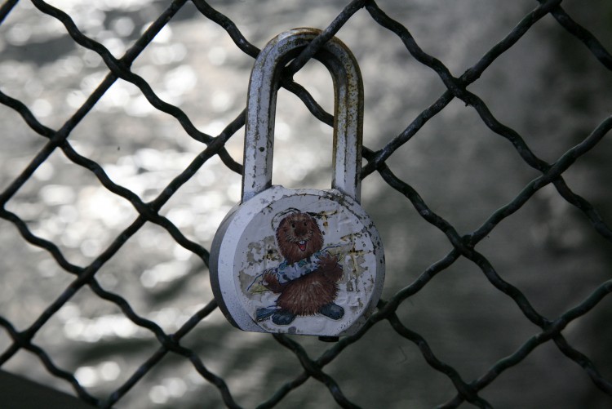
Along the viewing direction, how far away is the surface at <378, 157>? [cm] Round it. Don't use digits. Forty centimetres
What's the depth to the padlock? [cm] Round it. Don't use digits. Thirty-five centimetres
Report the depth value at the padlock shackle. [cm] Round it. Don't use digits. Thirty-six centimetres
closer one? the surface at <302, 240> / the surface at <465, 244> The surface at <302, 240>
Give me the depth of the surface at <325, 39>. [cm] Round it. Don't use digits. Thirty-seven centimetres
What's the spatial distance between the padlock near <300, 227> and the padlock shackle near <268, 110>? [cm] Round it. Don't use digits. Five centimetres
